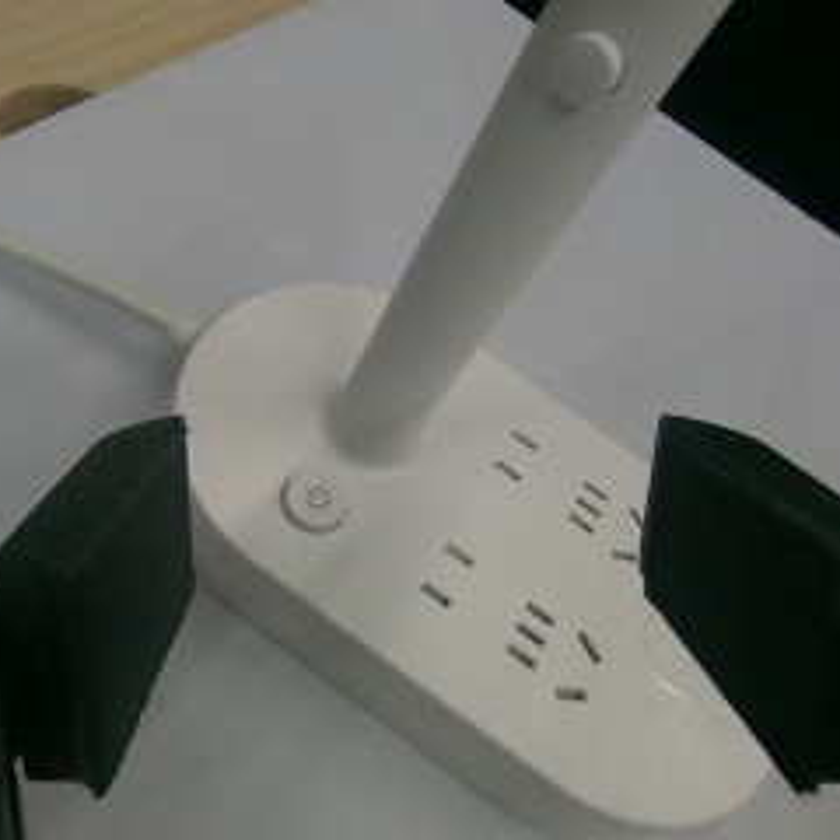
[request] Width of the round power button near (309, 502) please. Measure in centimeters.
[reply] Around 1.5 cm.
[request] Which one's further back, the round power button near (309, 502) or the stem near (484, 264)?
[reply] The round power button.
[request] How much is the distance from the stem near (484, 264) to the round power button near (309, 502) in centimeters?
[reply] Around 7.2 cm.
